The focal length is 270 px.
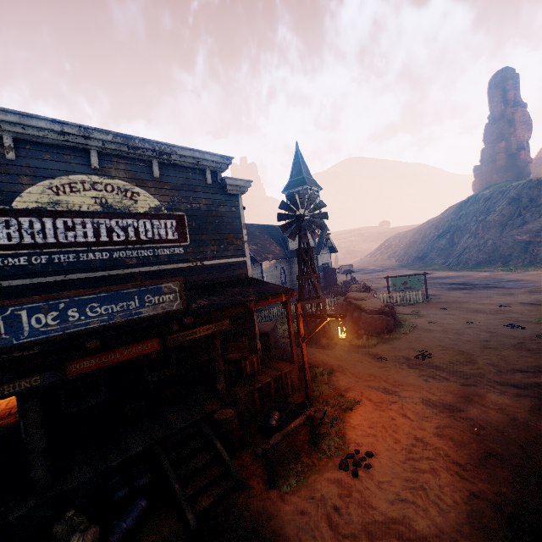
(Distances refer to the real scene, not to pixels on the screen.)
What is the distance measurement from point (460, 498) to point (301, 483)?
119 inches

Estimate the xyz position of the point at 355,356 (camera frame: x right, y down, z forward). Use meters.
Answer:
(3.85, 3.93, 12.38)

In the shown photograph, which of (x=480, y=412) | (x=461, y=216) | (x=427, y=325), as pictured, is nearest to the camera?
(x=480, y=412)

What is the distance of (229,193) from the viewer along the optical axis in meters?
10.6

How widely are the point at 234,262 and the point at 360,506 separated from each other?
7.85 meters

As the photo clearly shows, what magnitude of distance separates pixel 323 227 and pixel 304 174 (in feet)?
70.8

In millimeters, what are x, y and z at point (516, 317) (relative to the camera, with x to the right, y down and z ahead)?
(13860, 2609, 15320)

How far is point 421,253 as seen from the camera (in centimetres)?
6044

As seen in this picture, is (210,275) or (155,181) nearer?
(155,181)

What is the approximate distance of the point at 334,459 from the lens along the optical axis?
640 centimetres

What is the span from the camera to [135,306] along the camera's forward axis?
6160mm

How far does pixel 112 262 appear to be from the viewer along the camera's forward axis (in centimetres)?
767

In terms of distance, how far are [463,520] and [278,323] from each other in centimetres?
1561

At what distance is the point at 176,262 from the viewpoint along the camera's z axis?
29.4 feet

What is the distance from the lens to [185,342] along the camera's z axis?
6984 mm

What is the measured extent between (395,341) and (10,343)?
47.0 ft

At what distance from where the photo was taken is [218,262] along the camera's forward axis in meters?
10.1

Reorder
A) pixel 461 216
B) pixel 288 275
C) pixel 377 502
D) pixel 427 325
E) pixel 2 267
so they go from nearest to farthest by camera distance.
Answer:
1. pixel 377 502
2. pixel 2 267
3. pixel 427 325
4. pixel 288 275
5. pixel 461 216

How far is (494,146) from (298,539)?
87723 mm

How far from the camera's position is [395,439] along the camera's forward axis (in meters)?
6.83

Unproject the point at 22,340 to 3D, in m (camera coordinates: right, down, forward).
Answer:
(-4.45, 1.23, 4.85)

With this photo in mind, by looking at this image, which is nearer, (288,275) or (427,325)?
(427,325)

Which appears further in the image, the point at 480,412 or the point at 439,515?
the point at 480,412
